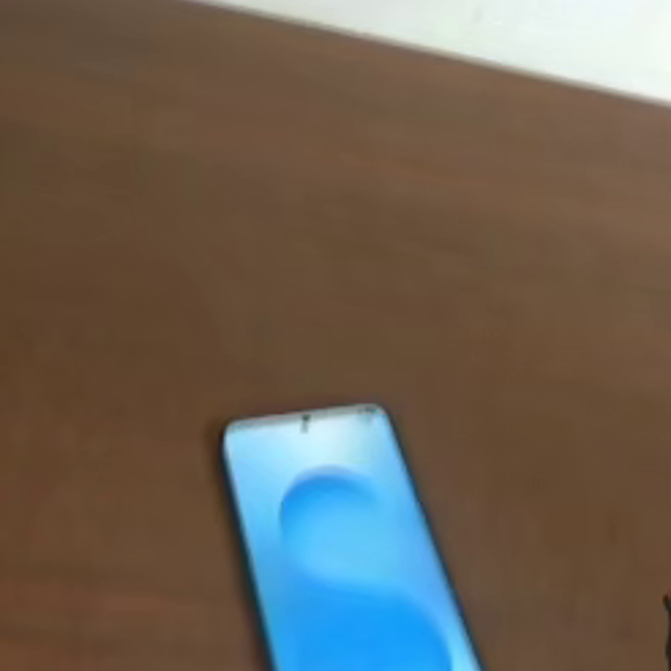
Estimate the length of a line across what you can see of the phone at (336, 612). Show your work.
Physical size ≈ 7.3 cm
Edges: (267, 630), (449, 584)
Size in the image = √((449 - 267)² + (630 - 584)²) = 188 px
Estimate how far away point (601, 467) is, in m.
0.40
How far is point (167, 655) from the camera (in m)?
0.31
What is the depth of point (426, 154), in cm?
51.7
